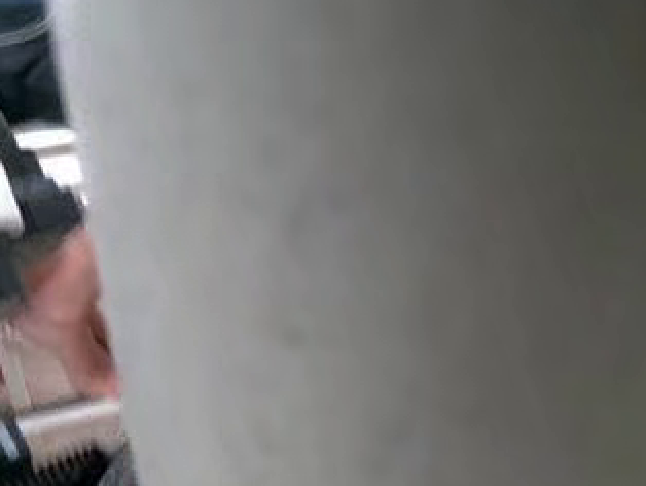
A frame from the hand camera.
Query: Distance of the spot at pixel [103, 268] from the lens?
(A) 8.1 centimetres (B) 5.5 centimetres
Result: B
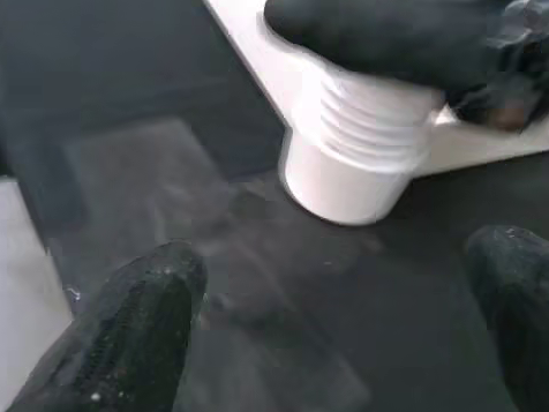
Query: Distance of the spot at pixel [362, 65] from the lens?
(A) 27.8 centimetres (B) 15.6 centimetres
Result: B
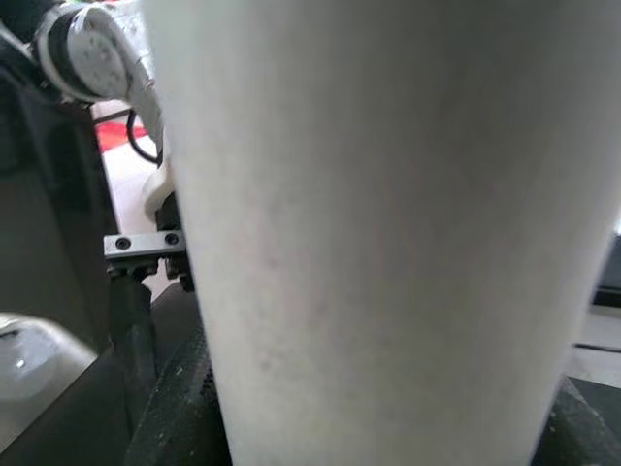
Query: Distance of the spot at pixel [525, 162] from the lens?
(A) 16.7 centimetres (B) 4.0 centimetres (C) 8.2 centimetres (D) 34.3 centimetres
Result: B
